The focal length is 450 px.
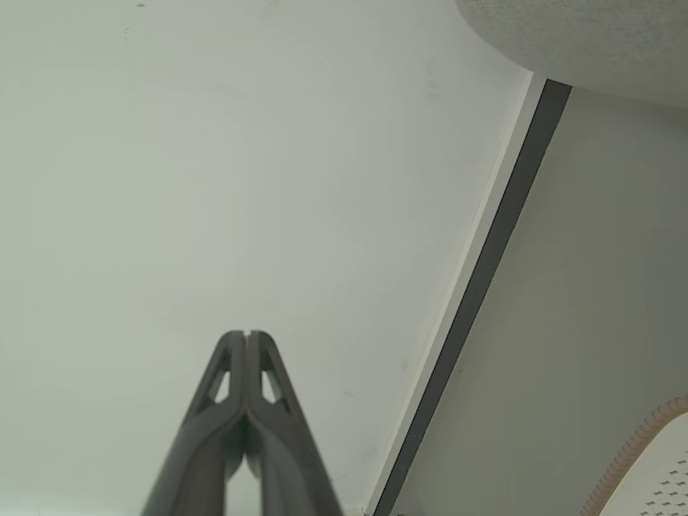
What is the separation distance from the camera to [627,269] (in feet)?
1.97

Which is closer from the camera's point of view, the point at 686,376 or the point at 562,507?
the point at 686,376

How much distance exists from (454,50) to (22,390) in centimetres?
89.6

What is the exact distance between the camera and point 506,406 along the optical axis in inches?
30.04

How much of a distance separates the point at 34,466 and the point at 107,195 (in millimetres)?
637

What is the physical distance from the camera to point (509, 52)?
39.5 cm

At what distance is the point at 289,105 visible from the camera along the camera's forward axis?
0.63 metres

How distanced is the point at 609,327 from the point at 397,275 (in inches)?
11.91

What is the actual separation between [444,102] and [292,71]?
216 millimetres

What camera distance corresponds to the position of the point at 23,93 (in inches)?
21.01

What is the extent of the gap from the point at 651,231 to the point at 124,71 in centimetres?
66.1

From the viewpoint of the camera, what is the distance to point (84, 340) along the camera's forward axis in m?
0.70

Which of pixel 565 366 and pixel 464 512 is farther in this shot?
pixel 464 512

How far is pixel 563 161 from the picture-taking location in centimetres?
72.1

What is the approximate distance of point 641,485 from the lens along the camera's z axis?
16.18 inches

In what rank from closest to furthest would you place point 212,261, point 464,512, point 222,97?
point 222,97, point 212,261, point 464,512

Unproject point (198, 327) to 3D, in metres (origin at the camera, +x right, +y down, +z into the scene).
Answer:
(-0.252, 0.119, 0.741)

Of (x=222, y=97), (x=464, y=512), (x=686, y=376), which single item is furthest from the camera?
(x=464, y=512)

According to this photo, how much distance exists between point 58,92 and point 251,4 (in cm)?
26.9

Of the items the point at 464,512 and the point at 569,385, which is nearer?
the point at 569,385

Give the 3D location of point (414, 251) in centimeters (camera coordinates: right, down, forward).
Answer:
(11.1, -1.0, 77.5)

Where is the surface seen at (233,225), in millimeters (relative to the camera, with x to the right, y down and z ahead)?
(-169, -51, 679)

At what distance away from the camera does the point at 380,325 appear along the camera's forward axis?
0.83 metres
